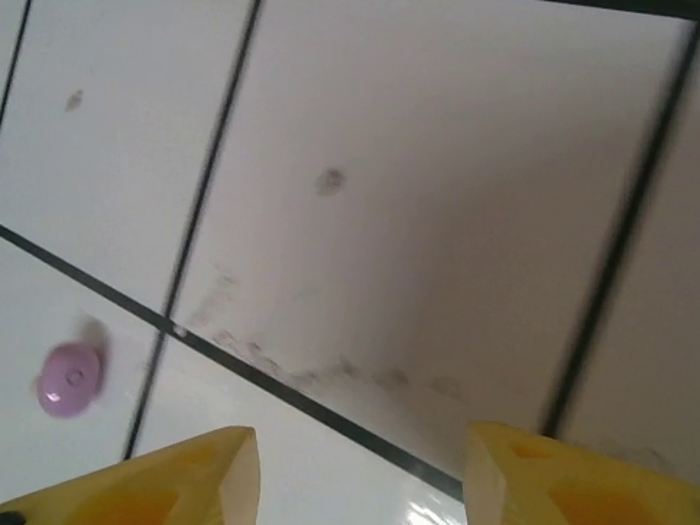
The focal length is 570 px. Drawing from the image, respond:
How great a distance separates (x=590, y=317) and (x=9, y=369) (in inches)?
7.12

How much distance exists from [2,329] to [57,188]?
0.05m

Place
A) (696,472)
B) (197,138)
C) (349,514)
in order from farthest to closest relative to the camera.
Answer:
1. (197,138)
2. (349,514)
3. (696,472)

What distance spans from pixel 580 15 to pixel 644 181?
34 mm

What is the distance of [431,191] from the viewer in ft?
0.40

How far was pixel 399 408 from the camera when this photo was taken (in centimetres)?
12.3

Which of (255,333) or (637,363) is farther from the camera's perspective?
(255,333)

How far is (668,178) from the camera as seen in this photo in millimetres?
100

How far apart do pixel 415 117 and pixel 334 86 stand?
2.3 cm

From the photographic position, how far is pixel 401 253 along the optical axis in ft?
0.41

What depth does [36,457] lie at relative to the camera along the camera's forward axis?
182mm

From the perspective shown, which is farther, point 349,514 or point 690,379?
point 349,514

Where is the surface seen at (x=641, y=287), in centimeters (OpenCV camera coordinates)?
(5.2, 0.4, 10.2)

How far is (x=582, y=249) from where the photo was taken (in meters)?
0.11

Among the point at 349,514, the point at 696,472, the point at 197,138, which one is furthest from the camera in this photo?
the point at 197,138

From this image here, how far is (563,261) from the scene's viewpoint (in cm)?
10.8

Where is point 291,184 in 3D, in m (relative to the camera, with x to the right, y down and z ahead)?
(-0.014, -0.019, 0.138)

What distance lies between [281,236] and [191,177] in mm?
34

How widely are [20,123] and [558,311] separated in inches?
7.15

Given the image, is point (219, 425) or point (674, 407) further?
point (219, 425)

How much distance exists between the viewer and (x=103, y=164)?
171 mm

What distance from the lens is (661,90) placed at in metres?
0.10

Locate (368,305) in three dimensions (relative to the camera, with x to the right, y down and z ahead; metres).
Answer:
(0.004, 0.010, 0.128)
